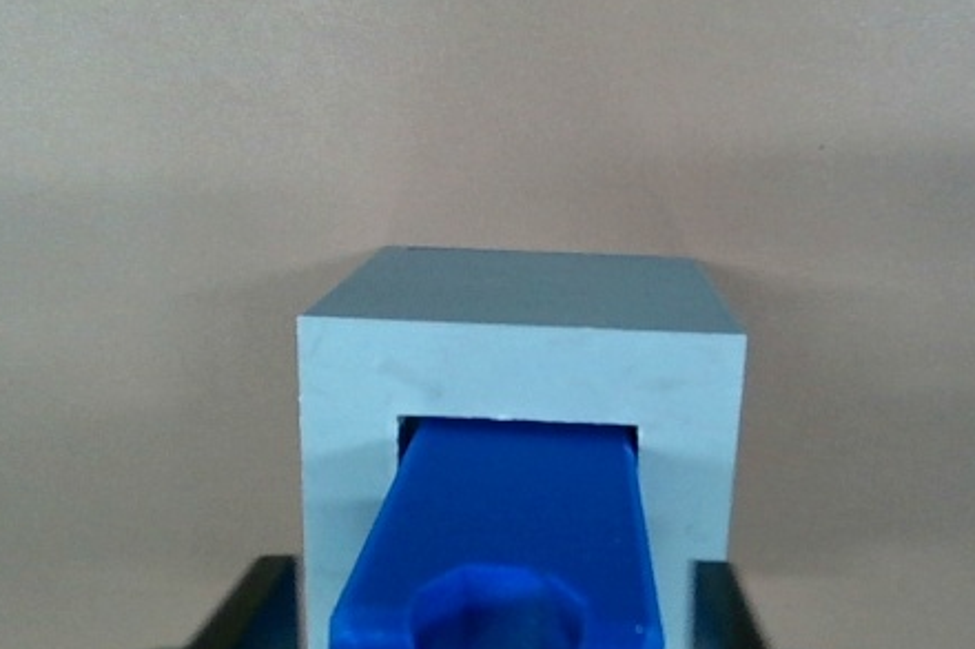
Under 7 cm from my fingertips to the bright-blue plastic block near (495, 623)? Yes
